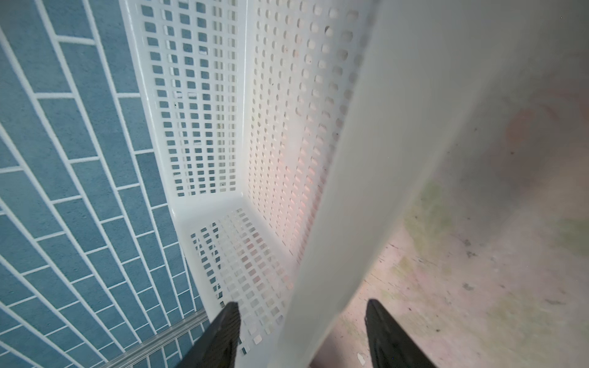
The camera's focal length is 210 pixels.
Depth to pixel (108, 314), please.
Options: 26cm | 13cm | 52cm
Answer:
52cm
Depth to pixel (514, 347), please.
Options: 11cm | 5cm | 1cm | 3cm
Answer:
11cm
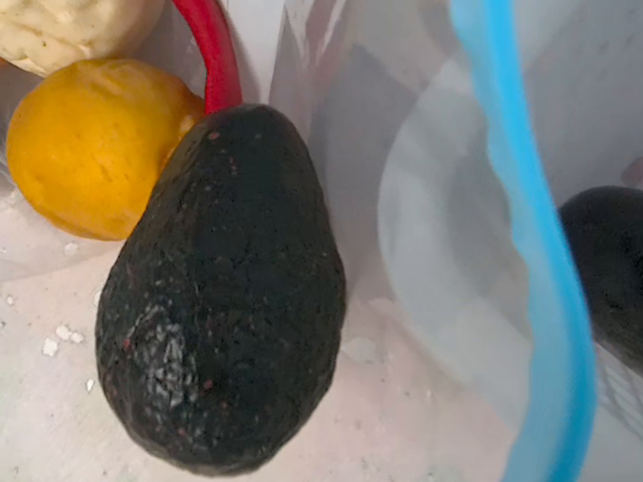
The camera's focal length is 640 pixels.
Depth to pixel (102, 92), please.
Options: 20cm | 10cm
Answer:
20cm
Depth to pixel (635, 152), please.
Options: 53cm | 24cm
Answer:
24cm
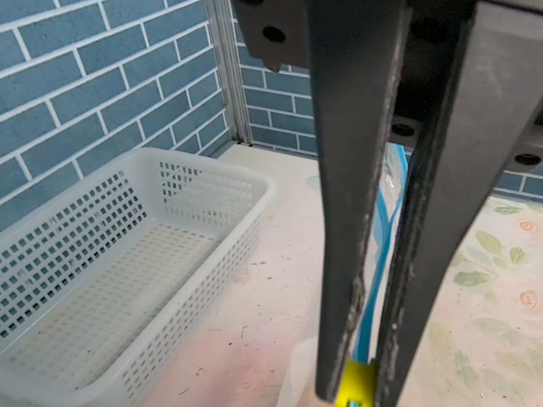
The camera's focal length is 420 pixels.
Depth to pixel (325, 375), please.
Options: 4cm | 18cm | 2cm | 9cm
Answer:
9cm
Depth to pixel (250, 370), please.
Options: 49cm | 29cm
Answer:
49cm
